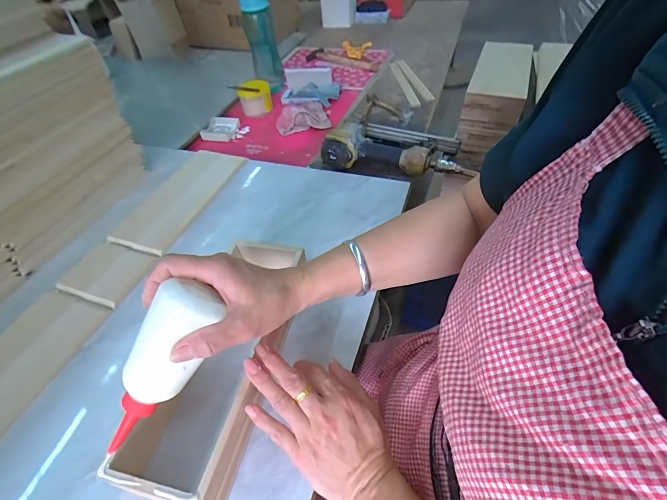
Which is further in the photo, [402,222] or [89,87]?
[89,87]

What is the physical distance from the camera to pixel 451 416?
0.661 feet

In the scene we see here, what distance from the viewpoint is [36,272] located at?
0.536 metres

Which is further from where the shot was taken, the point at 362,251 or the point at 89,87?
the point at 89,87

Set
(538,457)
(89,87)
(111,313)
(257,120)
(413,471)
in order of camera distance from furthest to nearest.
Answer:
1. (257,120)
2. (89,87)
3. (111,313)
4. (413,471)
5. (538,457)

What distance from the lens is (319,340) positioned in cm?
42.3

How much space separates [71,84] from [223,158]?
0.851 ft

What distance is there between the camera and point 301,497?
32.1 cm

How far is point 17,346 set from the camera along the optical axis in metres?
0.445

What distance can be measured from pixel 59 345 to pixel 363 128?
0.613 meters

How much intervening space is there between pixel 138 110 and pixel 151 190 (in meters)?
0.388

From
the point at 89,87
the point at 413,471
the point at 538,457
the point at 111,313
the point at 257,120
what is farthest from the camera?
the point at 257,120

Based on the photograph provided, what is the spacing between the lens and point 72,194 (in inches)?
22.90

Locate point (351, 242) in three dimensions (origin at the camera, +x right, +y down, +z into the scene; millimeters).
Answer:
(19, -8, 365)

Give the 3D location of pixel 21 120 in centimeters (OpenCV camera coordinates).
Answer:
(-43.7, -18.2, 48.4)

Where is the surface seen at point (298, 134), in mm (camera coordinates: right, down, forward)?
(-81, -267, 801)

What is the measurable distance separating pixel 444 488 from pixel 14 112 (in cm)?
68.7

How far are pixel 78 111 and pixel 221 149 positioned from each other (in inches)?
11.83

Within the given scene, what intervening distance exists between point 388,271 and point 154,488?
0.276 metres

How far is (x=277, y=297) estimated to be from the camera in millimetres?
308

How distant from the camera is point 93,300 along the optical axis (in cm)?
48.4

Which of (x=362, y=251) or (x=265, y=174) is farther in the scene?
(x=265, y=174)

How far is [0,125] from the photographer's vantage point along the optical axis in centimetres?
46.4
